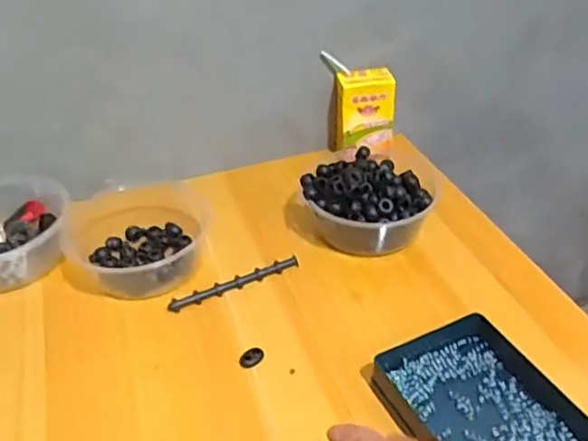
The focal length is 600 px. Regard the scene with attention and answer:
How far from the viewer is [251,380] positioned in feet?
1.627

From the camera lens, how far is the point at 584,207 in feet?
3.391

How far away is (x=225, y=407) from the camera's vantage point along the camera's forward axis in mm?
478

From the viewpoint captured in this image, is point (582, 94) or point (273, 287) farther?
point (582, 94)

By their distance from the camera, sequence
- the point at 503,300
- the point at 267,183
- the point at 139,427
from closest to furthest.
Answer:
1. the point at 139,427
2. the point at 503,300
3. the point at 267,183

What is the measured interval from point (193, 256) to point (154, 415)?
0.602 ft

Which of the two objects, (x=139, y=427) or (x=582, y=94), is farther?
(x=582, y=94)

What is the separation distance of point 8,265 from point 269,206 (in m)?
0.279

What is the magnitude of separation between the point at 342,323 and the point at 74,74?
0.379 metres

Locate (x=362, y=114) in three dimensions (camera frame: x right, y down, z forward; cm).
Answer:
(8.2, -12.7, 71.9)

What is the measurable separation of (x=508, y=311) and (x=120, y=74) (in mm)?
466

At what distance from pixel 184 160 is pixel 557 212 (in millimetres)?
633

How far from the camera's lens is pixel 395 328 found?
537 millimetres

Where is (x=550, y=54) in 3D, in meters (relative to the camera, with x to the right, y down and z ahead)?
(0.352, -0.228, 0.824)

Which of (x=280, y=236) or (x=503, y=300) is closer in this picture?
(x=503, y=300)

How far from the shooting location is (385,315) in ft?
1.799

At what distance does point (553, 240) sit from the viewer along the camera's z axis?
1022 millimetres

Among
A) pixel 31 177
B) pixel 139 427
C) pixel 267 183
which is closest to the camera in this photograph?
pixel 139 427

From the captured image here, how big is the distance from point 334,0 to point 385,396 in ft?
1.586

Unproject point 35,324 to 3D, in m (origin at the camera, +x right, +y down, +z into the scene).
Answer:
(-0.240, 0.097, 0.557)

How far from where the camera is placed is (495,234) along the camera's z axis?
2.058 feet

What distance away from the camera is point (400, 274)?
592 millimetres

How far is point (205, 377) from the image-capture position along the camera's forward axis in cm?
50.1
